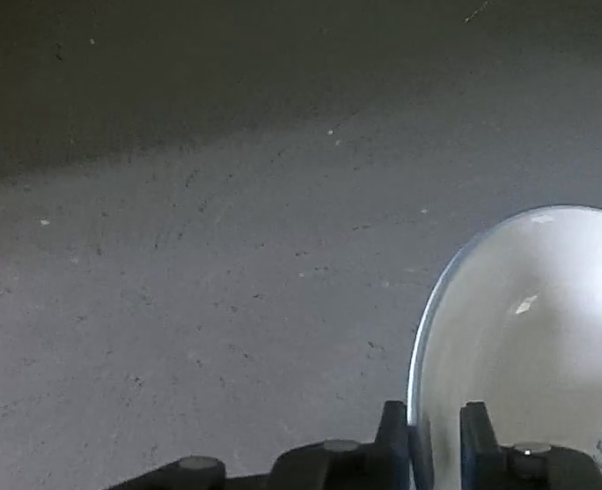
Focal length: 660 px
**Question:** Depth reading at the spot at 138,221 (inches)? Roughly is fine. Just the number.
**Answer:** 8

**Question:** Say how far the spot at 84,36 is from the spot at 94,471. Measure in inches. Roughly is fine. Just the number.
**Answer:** 6

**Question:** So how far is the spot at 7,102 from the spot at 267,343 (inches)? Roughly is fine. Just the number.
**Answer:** 5

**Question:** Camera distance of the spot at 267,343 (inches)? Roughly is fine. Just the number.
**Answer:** 8

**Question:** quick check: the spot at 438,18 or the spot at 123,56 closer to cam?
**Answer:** spot at 123,56

